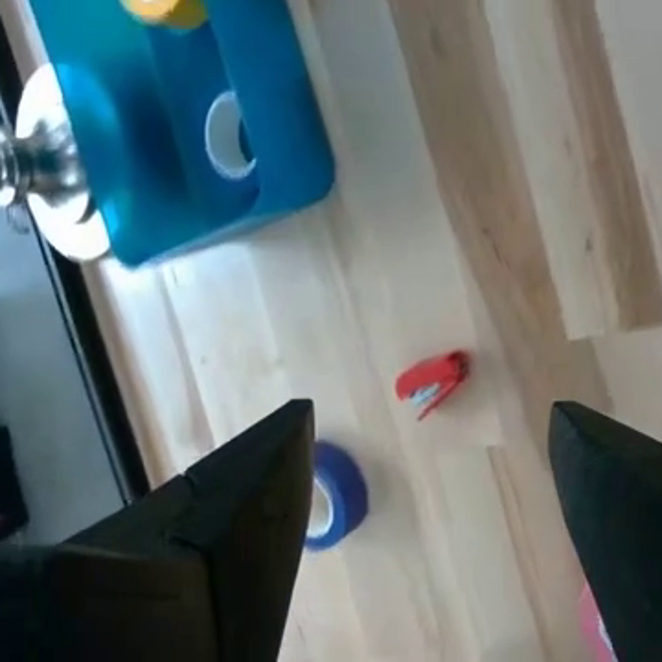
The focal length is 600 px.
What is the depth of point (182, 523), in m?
0.064
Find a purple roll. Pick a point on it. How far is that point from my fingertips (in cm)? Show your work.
Where the fingertips would meet: at (436, 440), depth ≈ 11.0 cm
Purple roll: at (335, 497), depth ≈ 34.4 cm
Forward = object depth - fingertip depth = 34.4 - 11.0 = 23.4 cm
Right of the fingertips ≈ -3.6 cm
Down from the fingertips ≈ 7.4 cm
Distance = √(forward² + right² + down²) = √(23.4² + (-3.6)² + 7.4²) = 24.8 cm
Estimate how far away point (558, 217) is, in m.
0.264
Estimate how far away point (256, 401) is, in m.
0.396
